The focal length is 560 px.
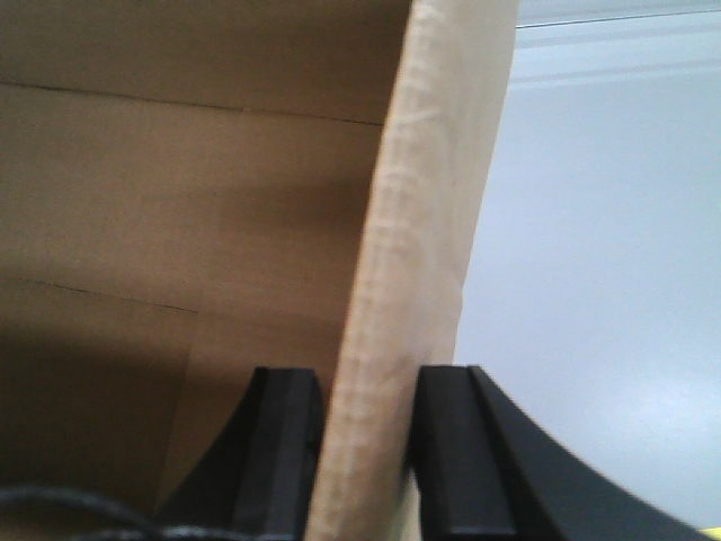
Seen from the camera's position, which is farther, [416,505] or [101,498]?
[101,498]

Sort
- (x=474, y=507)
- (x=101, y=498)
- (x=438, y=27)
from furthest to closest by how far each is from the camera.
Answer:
(x=101, y=498) > (x=438, y=27) > (x=474, y=507)

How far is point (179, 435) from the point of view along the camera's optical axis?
337 millimetres

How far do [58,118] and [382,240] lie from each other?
36.8cm

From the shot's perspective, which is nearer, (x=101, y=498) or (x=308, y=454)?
(x=308, y=454)

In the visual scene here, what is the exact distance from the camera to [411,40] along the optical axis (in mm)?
98

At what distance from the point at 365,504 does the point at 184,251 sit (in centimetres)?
29.4

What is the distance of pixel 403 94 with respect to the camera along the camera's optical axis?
95 mm

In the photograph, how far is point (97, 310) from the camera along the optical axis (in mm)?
358

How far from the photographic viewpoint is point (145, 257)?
35.5cm

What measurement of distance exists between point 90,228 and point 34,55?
108 mm

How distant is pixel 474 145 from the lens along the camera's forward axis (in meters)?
0.160

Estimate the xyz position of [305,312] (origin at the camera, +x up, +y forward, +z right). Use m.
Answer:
(-0.038, 0.343, -0.034)

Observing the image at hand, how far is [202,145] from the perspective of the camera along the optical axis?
35.9cm

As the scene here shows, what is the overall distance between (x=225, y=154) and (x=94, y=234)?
0.334ft

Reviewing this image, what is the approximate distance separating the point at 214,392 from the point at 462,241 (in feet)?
0.750

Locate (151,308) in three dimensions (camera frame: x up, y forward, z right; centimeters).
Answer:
(-3.6, 35.4, -13.3)

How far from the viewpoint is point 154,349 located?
1.147 ft

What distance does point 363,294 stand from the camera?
87mm

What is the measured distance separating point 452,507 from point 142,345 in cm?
31.4

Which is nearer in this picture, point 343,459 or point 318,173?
point 343,459

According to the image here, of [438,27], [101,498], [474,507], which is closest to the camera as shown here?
[474,507]

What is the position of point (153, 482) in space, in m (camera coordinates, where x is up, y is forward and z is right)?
(-0.136, 0.328, -0.121)
